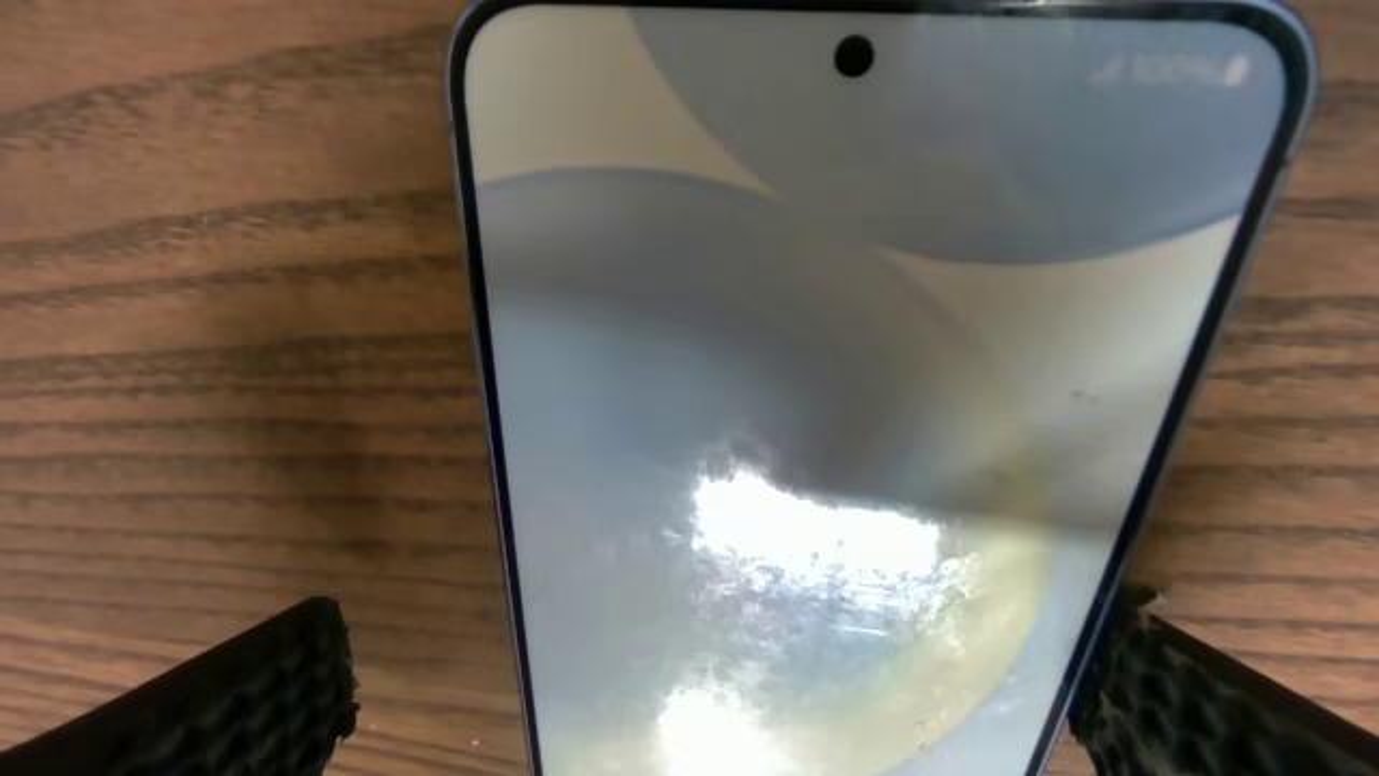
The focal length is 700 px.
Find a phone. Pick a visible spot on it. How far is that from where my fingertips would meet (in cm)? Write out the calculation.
Where the fingertips would meet: pixel (684, 637), depth ~ 9.5 cm
Phone: pixel (865, 225), depth ~ 7.1 cm
Ahead = object depth - fingertip depth = 7.1 - 9.5 = -2.4 cm
Right of the fingertips ~ 1.9 cm
Down from the fingertips ~ -5.0 cm
Distance = sqrt(ahead**2 + right**2 + down**2) = sqrt((-2.4)**2 + 1.9**2 + (-5.0)**2) = 5.9 cm
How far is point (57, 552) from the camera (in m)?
0.114
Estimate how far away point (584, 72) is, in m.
0.069
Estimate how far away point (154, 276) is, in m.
0.089
